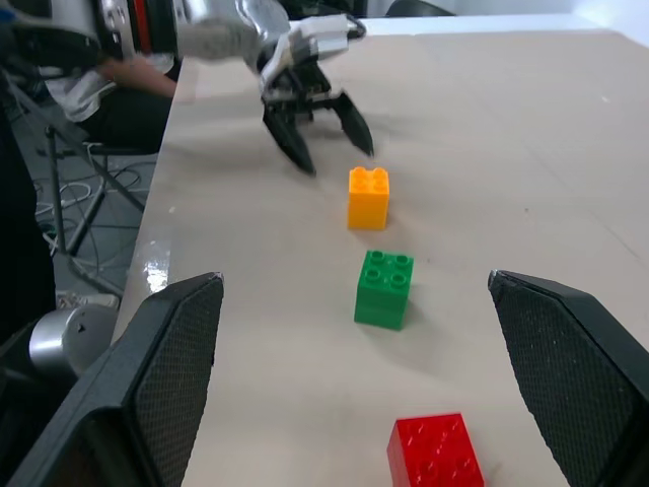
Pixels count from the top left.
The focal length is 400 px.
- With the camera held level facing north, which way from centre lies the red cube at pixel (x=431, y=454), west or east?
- East.
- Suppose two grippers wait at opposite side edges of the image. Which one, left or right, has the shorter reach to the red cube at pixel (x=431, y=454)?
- Right.
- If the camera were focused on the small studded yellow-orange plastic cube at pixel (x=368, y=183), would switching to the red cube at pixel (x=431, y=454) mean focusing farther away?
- No.
